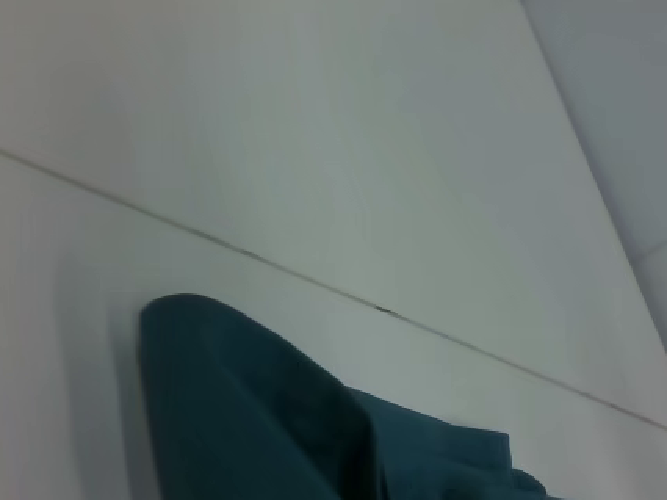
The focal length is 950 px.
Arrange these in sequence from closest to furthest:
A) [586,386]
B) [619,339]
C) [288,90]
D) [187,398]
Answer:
1. [187,398]
2. [288,90]
3. [586,386]
4. [619,339]

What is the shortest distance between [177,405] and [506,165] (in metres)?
0.543

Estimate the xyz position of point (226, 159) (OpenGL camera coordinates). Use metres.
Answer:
(-0.055, 0.047, -0.493)

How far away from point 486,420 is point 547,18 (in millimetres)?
661

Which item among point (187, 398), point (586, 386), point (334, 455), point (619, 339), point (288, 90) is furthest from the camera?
point (619, 339)

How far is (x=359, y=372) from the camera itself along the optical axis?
486 mm

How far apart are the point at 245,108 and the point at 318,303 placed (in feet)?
0.397

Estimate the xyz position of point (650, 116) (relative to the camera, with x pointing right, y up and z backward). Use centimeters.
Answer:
(31.5, 13.2, -99.1)

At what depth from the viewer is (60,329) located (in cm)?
34.6

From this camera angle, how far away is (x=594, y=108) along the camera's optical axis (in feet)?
3.399

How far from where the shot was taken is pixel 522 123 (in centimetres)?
92.0

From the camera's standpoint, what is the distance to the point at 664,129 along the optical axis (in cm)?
97.9

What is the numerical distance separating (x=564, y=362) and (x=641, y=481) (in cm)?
10.2

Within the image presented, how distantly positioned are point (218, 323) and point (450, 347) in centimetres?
24.1

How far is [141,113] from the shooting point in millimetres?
455

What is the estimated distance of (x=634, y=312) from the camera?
0.901m

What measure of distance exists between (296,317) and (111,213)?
11.3 centimetres

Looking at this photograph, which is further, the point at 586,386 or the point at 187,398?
the point at 586,386

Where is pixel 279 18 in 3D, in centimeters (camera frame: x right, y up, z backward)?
(-3.5, 15.0, -62.6)

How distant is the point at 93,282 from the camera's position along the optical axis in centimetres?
37.2

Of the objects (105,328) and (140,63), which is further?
(140,63)

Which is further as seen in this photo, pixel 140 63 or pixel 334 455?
pixel 140 63

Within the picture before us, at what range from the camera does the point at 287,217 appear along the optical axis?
0.511m
